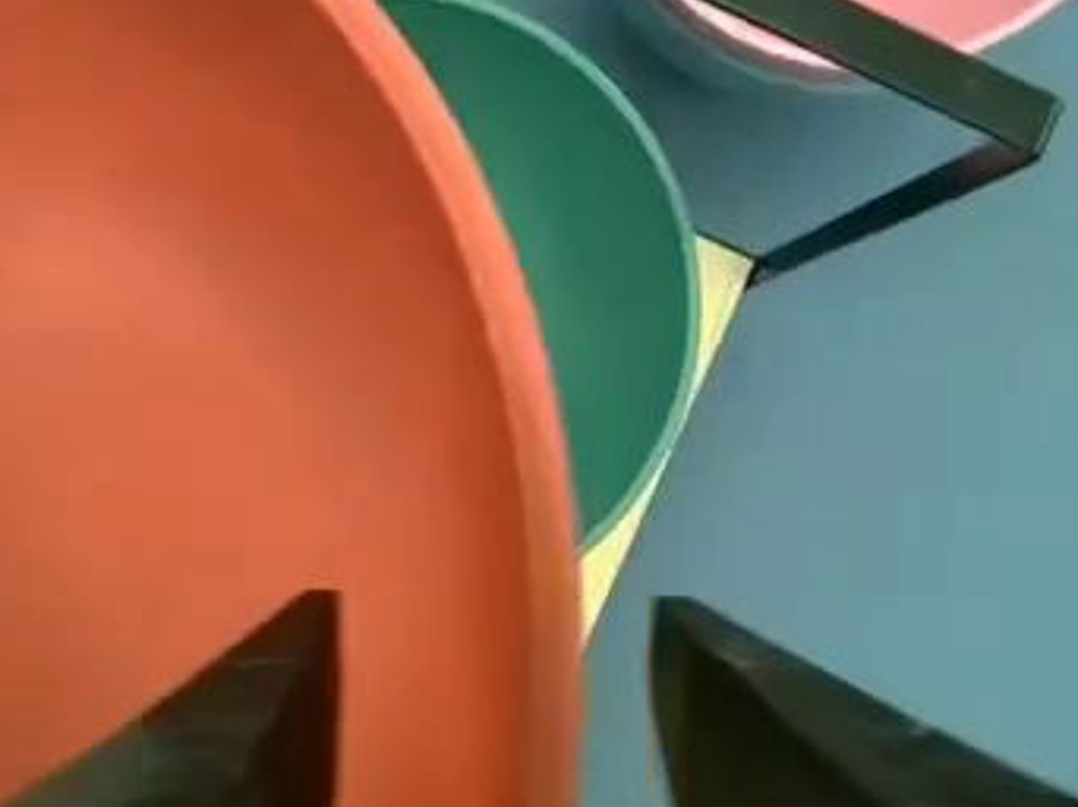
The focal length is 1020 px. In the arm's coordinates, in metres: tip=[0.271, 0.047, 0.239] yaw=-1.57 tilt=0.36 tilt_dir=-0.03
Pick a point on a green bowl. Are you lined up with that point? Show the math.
Green bowl: at (572, 159)
Going straight down, the gripper lands at: (504, 636)
Gap right in the image ≈ 0.030 m
Gap up in the image ≈ 0.091 m
Image right, in the arm's axes = (cos(yaw), sin(yaw)) = (cos(-1.57), sin(-1.57)) = (0.001, -1.000)
Image up, in the arm's axes = (-sin(yaw), cos(yaw)) = (1.000, 0.001)
Move = gap right * image right + gap up * image up = 0.030 * (0.001, -1.000) + 0.091 * (1.000, 0.001) = (0.091, -0.030) m
Goal = tip + move = (0.271, 0.047) + (0.091, -0.030) = (0.362, 0.017) m
Distance to move = sqrt(0.091^2 + (-0.030)^2) = 0.096 m
Lined up (within 0.02 m)? 0.096 >= 0.02, so no
